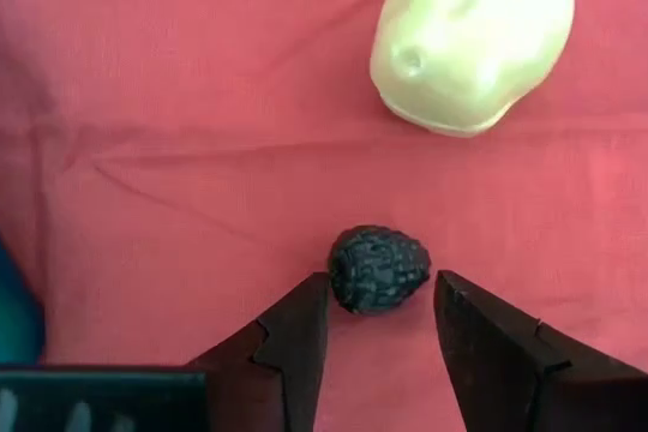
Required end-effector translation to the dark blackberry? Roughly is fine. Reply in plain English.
Approximately 0 cm to the right, 1 cm up and 0 cm back.
